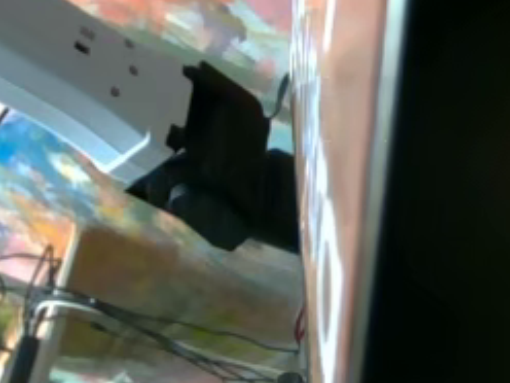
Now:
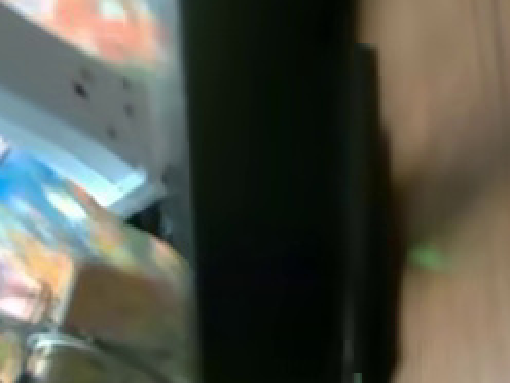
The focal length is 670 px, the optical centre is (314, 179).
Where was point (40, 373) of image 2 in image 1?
[42, 334]
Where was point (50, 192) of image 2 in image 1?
[50, 154]
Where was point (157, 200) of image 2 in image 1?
[162, 165]
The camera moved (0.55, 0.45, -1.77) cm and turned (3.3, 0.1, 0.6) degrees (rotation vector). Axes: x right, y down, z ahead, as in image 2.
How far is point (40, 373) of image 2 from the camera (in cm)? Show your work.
Match in image 1: (42, 334)
Lens distortion: small
Corrected for the turn = (42, 334) rotated by (-3.3, -0.1, -0.6) degrees = (38, 378)
Disparity in y = 378 - 373 = 5 px, too small to triangulate
Depth by eye ≈ 141.5 cm
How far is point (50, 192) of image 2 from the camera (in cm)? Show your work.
Match in image 1: (50, 154)
Lens distortion: small
Corrected for the turn = (50, 154) rotated by (-3.3, -0.1, -0.6) degrees = (49, 195)
Disparity in y = 195 - 192 = 3 px, too small to triangulate
Depth by eye ≈ 143.1 cm
